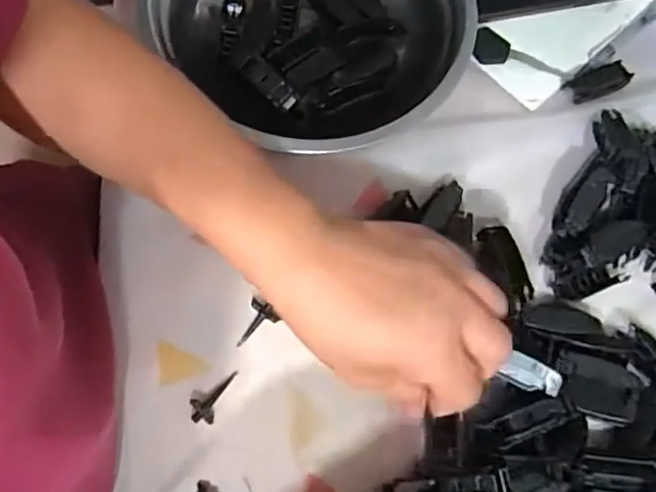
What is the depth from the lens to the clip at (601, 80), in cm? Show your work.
Opposite edges: (563, 91), (628, 70)
Real size across the line of sight ≈ 4.8 cm
Apparent size = √((628 − 563)² + (91 − 70)²) = 68 px
Focal length ≈ 610 px
Distance = focal length × real size / apparent size = 610 × 4.8 / 68 = 43.1 cm
